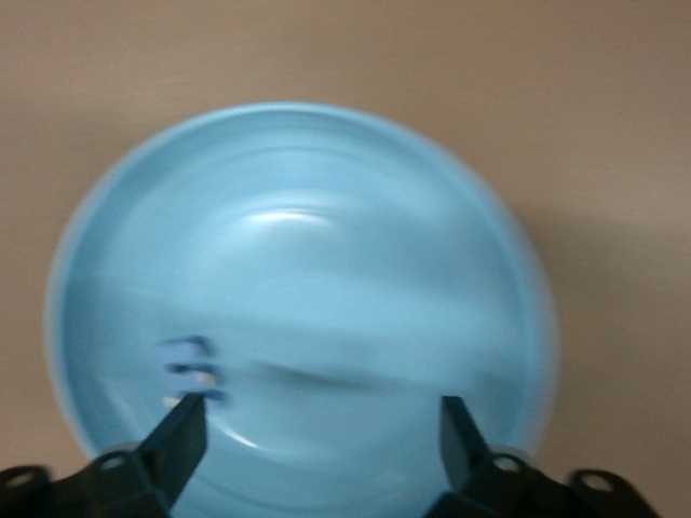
Going by the photo, to move the blue plate at column 324, row 173 to where the small blue letter is, would you go right or left? -> left
in the photo, does the blue plate at column 324, row 173 have to go down or up to get to the small blue letter? -> down
